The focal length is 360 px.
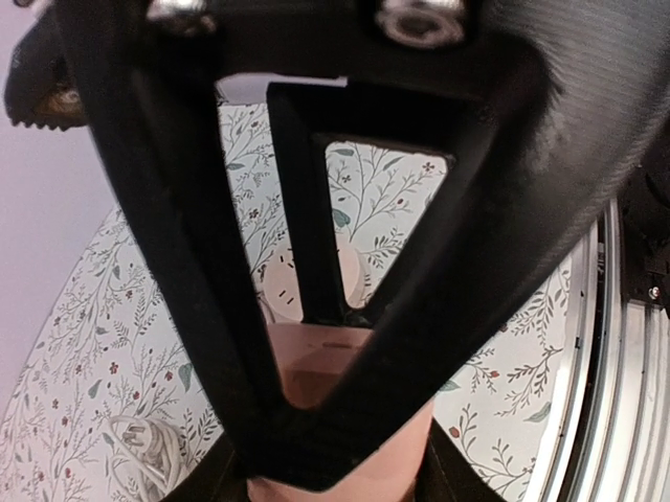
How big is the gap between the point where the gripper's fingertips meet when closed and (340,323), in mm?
32

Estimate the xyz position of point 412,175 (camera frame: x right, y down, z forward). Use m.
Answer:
(0.098, -0.085, 0.418)

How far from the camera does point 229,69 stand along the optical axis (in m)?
0.035

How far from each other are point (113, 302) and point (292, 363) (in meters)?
0.491

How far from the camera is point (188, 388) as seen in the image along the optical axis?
1.135 ft

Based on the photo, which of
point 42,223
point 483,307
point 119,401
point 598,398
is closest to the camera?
point 483,307

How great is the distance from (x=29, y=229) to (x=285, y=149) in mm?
584

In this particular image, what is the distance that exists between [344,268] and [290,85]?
0.270 m

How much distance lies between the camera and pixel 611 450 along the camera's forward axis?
20.4 centimetres

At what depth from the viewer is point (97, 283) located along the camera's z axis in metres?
0.478

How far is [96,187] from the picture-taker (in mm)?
536

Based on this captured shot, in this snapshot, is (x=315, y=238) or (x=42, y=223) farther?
(x=42, y=223)

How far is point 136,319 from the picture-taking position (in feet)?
1.371

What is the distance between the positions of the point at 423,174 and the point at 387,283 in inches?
13.81

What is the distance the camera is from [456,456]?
6.8cm

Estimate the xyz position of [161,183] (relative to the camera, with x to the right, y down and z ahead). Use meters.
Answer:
(-0.017, -0.006, 0.033)

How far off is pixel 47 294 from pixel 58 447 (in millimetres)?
263

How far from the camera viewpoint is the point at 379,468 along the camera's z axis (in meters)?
0.064

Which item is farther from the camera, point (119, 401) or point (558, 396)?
point (119, 401)

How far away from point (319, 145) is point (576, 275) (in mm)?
329

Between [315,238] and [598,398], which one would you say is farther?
[598,398]

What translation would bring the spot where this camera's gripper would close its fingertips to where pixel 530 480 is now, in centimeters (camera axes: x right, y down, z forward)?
(16.2, 13.9, 12.5)

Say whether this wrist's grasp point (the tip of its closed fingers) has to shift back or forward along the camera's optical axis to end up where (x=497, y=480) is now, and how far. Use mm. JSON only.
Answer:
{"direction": "forward", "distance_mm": 134}

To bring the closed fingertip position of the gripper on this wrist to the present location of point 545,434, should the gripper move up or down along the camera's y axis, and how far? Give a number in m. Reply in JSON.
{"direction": "down", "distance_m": 0.105}

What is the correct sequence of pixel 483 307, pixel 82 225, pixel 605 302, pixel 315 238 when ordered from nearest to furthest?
1. pixel 483 307
2. pixel 315 238
3. pixel 605 302
4. pixel 82 225

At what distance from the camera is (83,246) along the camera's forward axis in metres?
0.532

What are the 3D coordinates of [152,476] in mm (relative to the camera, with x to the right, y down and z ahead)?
(-171, 220, 262)
